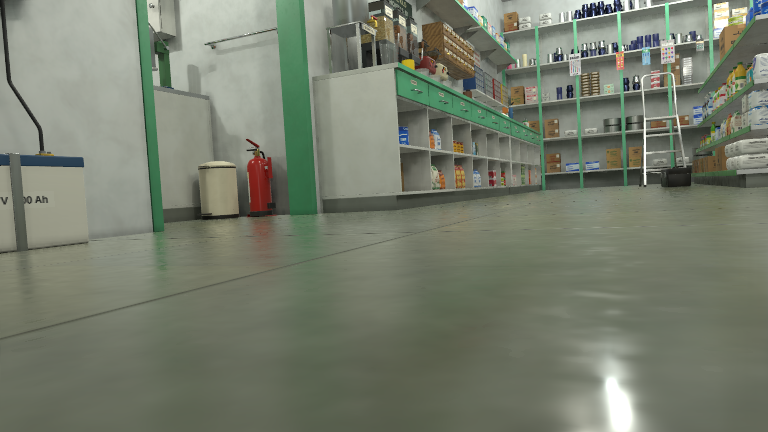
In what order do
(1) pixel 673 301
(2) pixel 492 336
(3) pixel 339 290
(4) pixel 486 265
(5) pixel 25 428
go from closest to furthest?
(5) pixel 25 428, (2) pixel 492 336, (1) pixel 673 301, (3) pixel 339 290, (4) pixel 486 265

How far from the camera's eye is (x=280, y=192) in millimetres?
3678

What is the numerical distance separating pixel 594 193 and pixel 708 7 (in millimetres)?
4753

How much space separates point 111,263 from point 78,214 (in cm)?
82.8

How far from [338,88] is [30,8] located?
5.912 feet

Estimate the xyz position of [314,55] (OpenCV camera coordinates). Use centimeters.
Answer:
(-45.1, -104.1, 349.7)

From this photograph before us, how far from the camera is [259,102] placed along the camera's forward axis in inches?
145.82

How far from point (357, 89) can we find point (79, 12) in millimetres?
1643

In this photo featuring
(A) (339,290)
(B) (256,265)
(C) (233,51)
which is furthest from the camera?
(C) (233,51)

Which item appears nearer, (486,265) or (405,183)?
(486,265)

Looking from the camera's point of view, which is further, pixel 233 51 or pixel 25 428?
pixel 233 51

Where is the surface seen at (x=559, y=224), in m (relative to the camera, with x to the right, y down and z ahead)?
(0.451, 0.022, 1.385)

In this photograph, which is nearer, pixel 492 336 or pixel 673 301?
pixel 492 336

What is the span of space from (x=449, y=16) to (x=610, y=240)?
17.696 feet

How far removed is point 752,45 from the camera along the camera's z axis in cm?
410.7

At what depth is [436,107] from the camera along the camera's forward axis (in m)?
3.86

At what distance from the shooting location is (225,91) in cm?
382.0

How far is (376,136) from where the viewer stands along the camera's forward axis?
3.30 metres

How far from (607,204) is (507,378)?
2.25 metres

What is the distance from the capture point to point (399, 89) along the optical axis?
3.25 meters

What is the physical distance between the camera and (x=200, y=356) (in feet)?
1.25

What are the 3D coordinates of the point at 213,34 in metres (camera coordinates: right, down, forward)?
(-1.212, -1.290, 3.832)

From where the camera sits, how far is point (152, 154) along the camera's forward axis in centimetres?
227.5
